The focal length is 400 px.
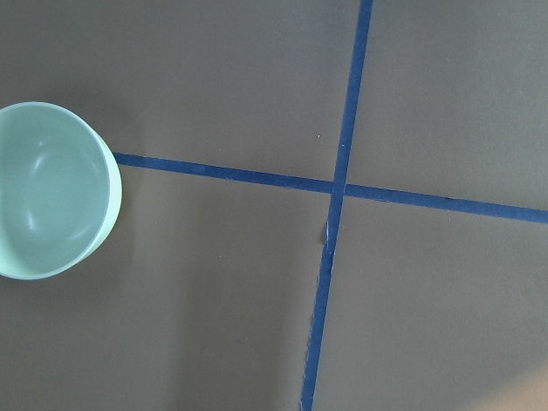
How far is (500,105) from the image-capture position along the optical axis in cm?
32.4

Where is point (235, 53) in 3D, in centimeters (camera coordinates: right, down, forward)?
(-3.4, -13.1, 34.9)

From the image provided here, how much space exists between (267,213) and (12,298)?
245mm

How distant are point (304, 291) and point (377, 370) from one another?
0.280 ft

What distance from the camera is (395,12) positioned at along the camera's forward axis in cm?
33.6

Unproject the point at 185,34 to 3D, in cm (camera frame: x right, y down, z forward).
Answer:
(-7.8, -15.1, 35.5)

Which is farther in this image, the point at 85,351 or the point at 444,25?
the point at 85,351

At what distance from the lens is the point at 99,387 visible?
350 mm

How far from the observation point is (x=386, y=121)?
13.11 inches

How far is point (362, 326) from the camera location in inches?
12.92

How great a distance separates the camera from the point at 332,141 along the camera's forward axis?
1.105 feet

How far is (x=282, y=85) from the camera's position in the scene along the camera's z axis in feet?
1.127

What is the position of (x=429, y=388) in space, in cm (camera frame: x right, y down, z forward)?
(12.4, 14.6, 32.0)

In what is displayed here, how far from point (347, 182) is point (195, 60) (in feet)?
0.556

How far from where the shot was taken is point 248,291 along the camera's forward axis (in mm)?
339

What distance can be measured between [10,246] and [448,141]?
371 mm

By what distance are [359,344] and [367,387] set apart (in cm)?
3.4

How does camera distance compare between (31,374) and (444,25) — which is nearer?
(444,25)

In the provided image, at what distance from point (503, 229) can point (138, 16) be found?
0.360 m

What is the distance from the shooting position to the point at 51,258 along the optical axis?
33.0cm
